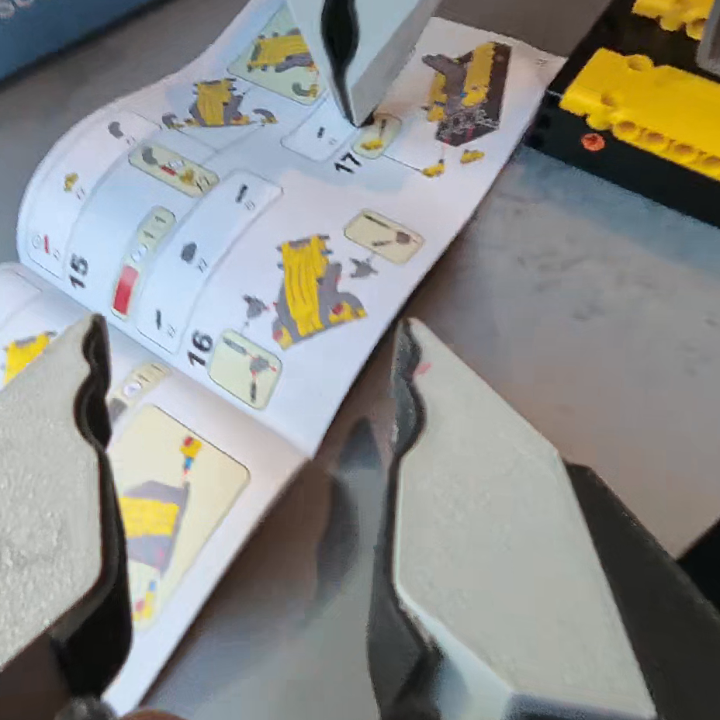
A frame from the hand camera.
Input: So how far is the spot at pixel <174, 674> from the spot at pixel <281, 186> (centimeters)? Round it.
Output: roughly 16 cm
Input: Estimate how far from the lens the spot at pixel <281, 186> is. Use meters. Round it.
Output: 0.21 m, roughly.
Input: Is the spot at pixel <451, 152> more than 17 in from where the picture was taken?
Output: nope
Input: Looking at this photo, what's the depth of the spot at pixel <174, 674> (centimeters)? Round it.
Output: It's about 16 cm away.
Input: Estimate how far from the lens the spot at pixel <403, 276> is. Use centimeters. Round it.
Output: Roughly 20 cm.
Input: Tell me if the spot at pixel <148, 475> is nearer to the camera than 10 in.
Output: yep
